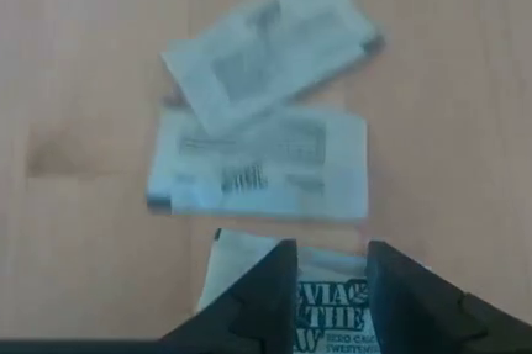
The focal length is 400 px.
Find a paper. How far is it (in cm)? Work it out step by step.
Position in the image: (296, 35)
Opposite edges: (186, 98), (353, 3)
Apparent span = √((353 − 186)² + (98 − 3)²) = 192 px
True span ≈ 6.1 cm
Depth = focal length × true span ÷ apparent span = 400 × 6.1 ÷ 192 = 12.7 cm
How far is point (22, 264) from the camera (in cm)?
10.9
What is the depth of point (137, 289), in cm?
10.8
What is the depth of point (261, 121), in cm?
11.9
